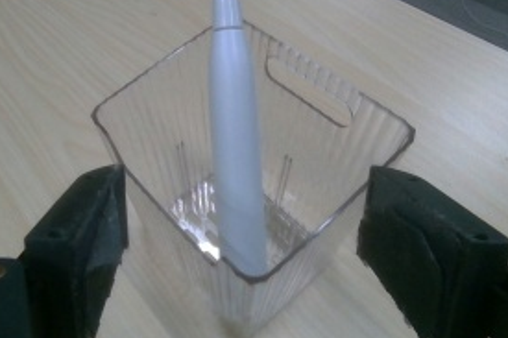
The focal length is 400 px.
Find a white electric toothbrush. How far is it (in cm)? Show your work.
Pixel: (231, 80)
Endpoints: (210, 111), (255, 108)
Apparent size = sqrt((255 - 210)^2 + (111 - 108)^2) = 45 px
True size: about 2.1 cm
Distance = focal length * true size / apparent size = 400 * 2.1 / 45 = 18.7 cm
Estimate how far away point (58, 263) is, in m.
0.067
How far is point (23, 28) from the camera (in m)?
0.401
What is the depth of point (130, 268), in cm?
24.9
